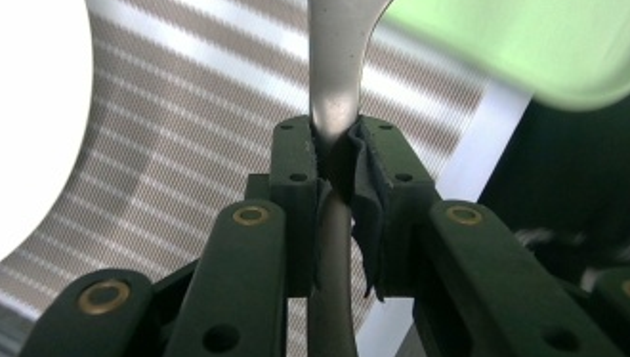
Relative to the camera, the shiny steel knife at x=340, y=44 sits at a depth of 9 cm.
The spot at x=501, y=340 lies at roughly 5 cm from the camera.
In the real scene, the spot at x=380, y=321 and the spot at x=344, y=102 are separated by 14 cm, point to point.
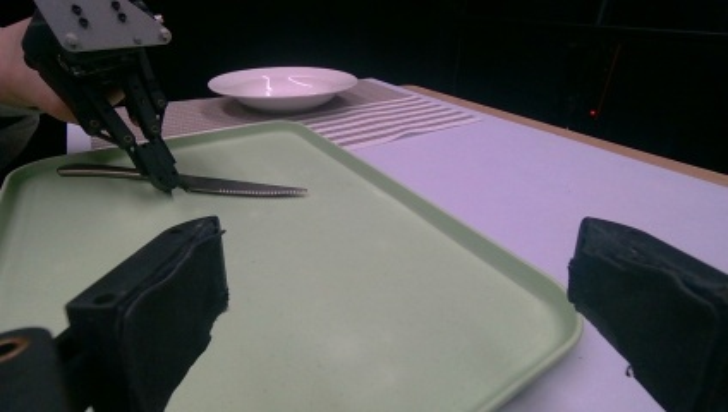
Relative to the camera, the spot at x=406, y=373 sits at a depth of 17 cm.
The knife at x=232, y=186 lies at roughly 31 cm from the camera.
In the real scene, the knife at x=232, y=186 and the spot at x=529, y=239 are separated by 23 cm, point to point.
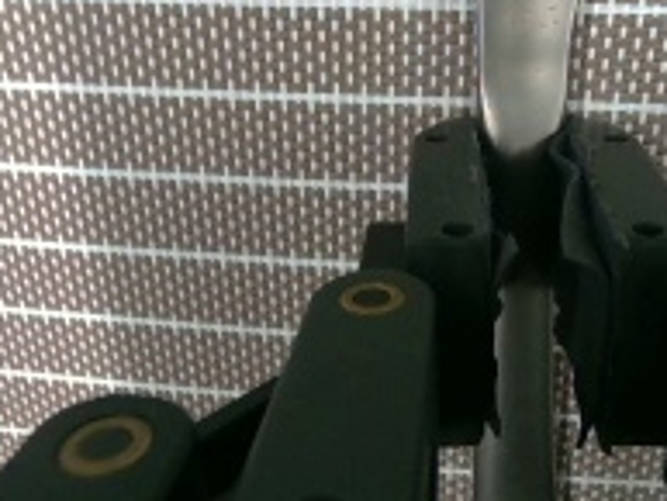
Relative to the camera, the spot at x=361, y=295 sits at a depth of 7 cm.
The spot at x=627, y=240 lies at roughly 7 cm from the camera.
In the real scene, the spot at x=647, y=81 and the spot at x=520, y=336 are separated by 4 cm, point to point.
